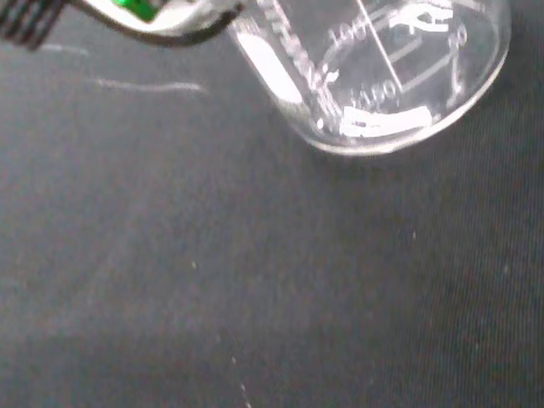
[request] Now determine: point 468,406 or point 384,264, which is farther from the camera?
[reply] point 384,264
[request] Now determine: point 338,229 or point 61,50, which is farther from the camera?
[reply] point 61,50
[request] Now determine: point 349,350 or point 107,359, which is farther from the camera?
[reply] point 107,359
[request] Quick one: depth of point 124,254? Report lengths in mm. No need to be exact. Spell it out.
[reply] two hundred fourteen millimetres
